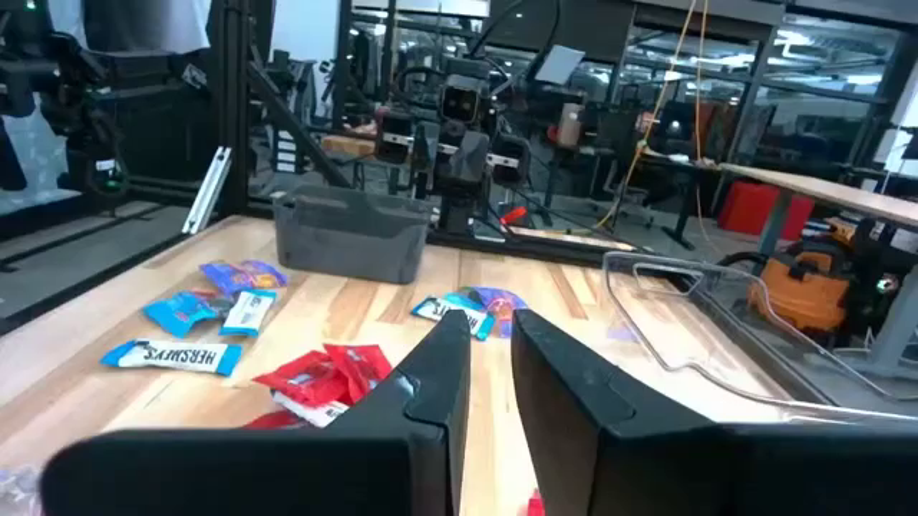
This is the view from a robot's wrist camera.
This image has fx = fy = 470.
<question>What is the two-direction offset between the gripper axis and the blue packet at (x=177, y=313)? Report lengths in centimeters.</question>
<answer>left 27.1cm and down 14.5cm</answer>
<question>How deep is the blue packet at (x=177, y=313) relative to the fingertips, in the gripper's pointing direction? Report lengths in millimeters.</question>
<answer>287mm</answer>
